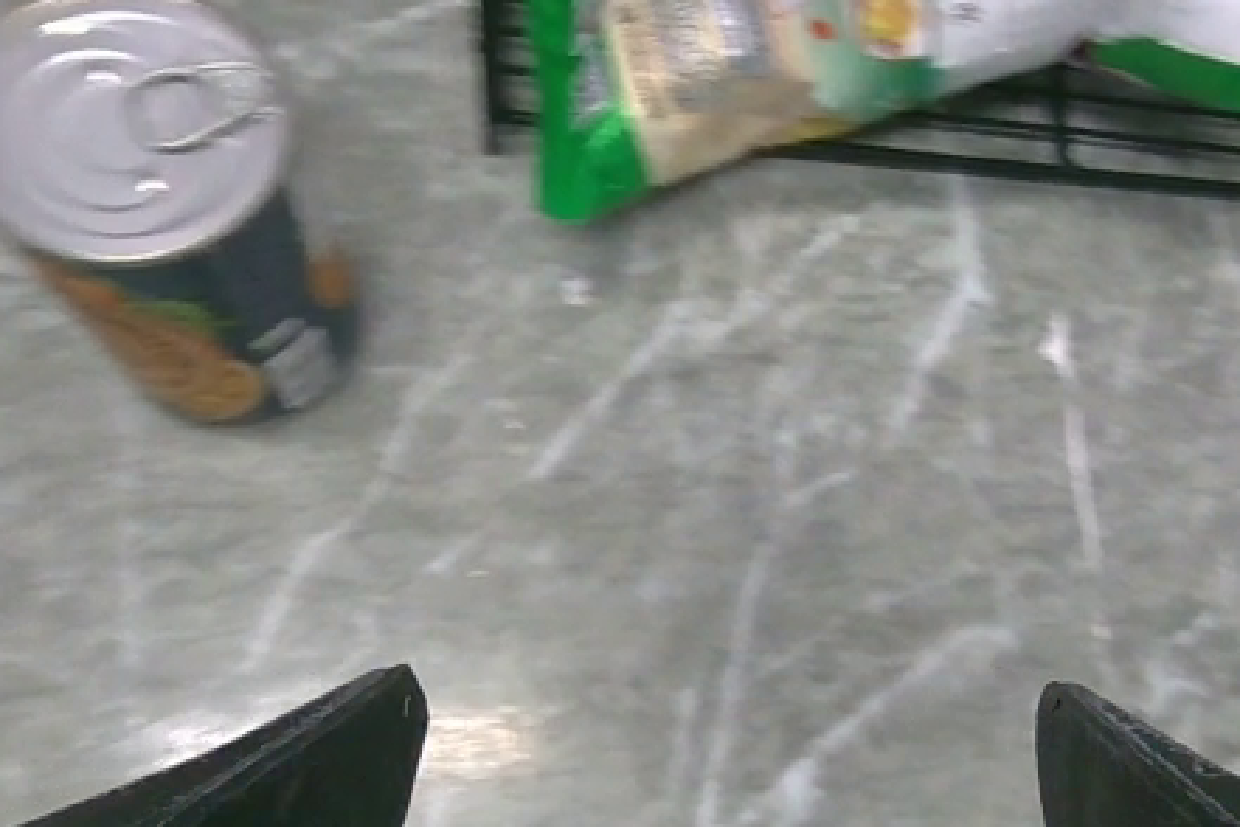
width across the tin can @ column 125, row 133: 7 cm.
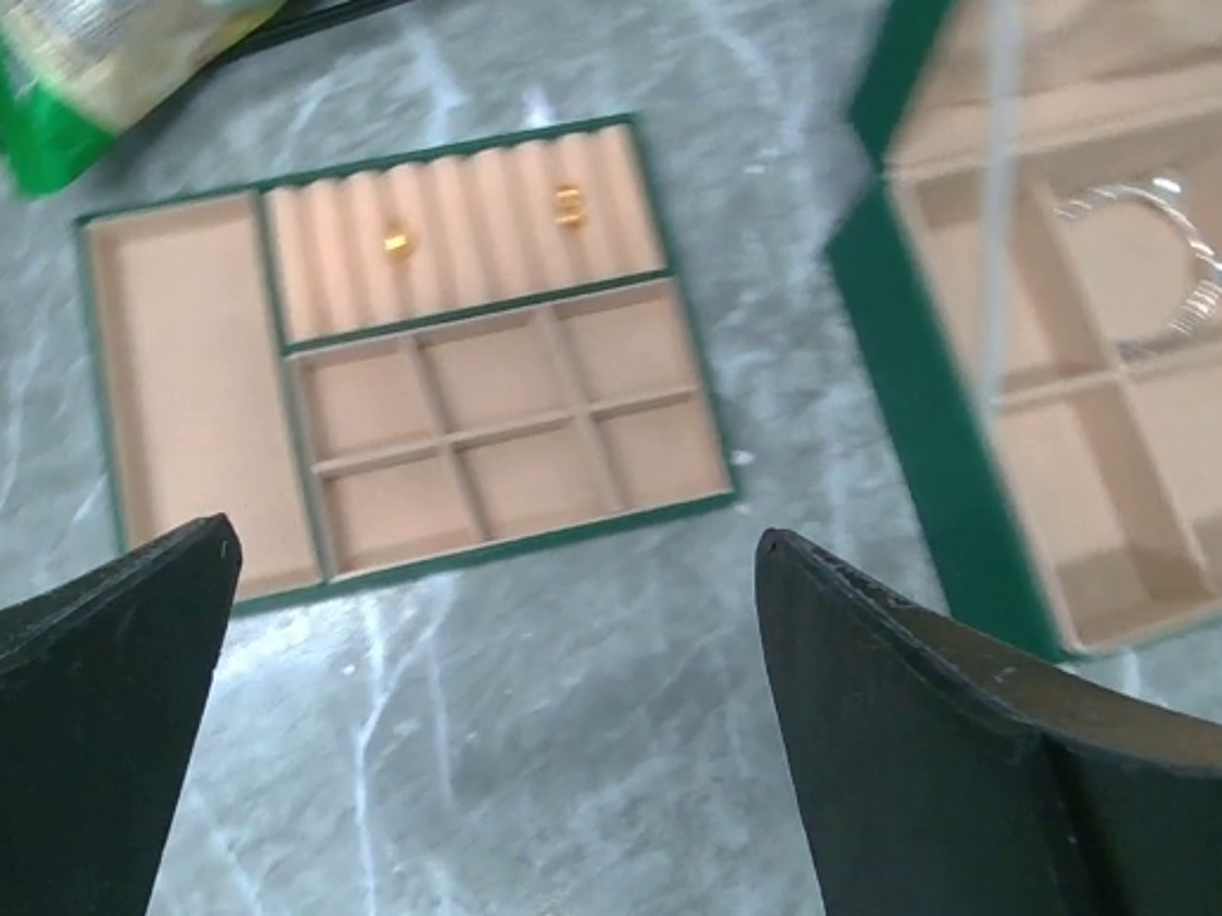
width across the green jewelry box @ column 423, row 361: 15 cm.
